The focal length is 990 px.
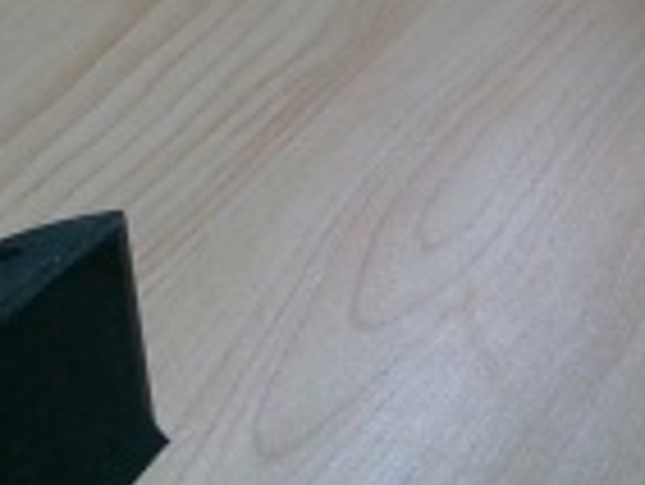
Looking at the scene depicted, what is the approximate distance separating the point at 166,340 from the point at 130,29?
0.11 metres

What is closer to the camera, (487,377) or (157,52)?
(487,377)

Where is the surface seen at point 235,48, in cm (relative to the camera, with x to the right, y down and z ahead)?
(-2.0, -4.8, 25.3)

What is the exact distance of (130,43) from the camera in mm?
265

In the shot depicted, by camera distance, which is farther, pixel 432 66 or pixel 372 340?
pixel 432 66

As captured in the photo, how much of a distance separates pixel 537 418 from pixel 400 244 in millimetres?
49

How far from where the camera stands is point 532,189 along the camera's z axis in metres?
0.20

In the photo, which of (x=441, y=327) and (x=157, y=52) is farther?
(x=157, y=52)

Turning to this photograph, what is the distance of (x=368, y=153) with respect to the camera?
8.50 inches

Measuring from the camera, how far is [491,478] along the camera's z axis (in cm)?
15.9

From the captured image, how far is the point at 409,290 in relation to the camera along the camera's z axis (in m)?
0.19

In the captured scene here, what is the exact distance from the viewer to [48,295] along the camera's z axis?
0.272 feet

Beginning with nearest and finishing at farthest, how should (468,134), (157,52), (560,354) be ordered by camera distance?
(560,354), (468,134), (157,52)

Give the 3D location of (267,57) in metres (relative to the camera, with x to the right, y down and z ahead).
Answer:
(-0.012, -0.045, 0.248)

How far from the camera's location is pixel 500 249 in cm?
18.9

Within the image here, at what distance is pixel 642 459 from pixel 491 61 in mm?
106

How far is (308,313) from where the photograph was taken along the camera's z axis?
0.19 metres

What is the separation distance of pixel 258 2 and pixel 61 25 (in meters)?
0.05

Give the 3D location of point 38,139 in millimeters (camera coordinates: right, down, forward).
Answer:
(-64, -24, 247)

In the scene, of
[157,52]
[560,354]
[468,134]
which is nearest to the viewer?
[560,354]

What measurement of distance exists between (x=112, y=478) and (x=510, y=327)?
0.10 metres

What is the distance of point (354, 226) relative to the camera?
0.666 feet
